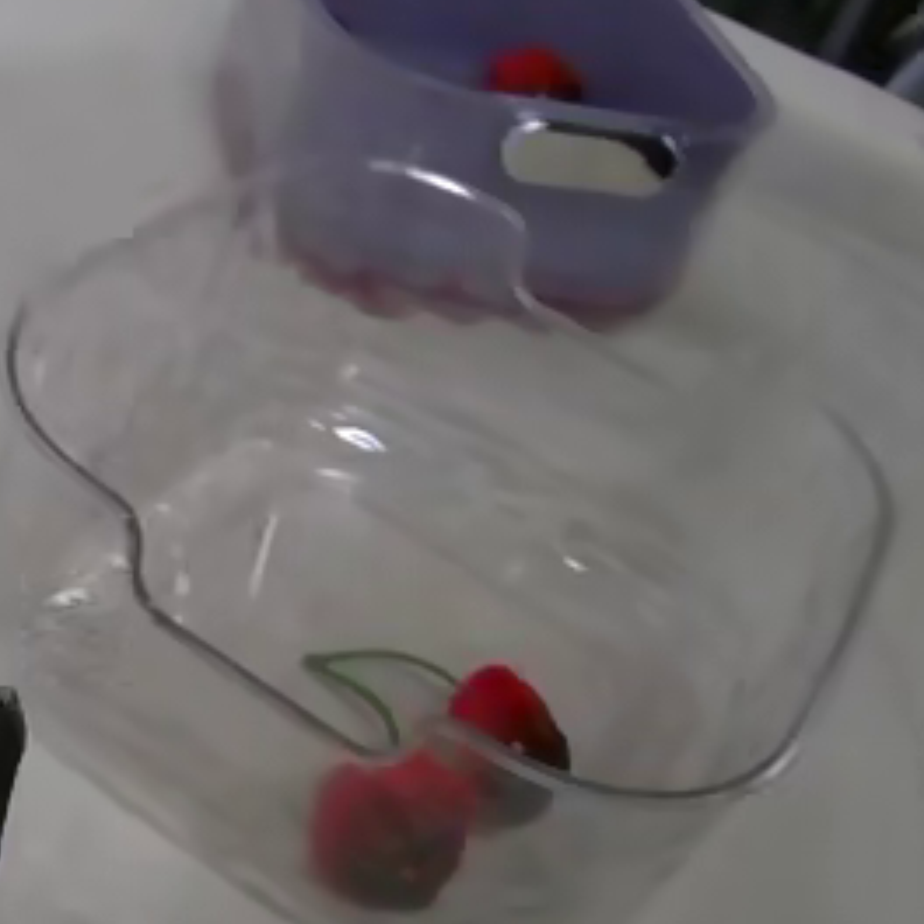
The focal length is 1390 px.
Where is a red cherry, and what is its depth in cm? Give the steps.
Pixel: (393, 824)
Edges: (313, 831), (467, 831)
Size in pixels = 467 - 313 = 154 px
Real size ≈ 3.0 cm
Distance = focal length · real size / size in pixels = 1390 · 3.0 / 154 = 27.1 cm
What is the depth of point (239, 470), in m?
0.352
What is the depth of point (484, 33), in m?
0.499
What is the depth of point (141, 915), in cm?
25.4
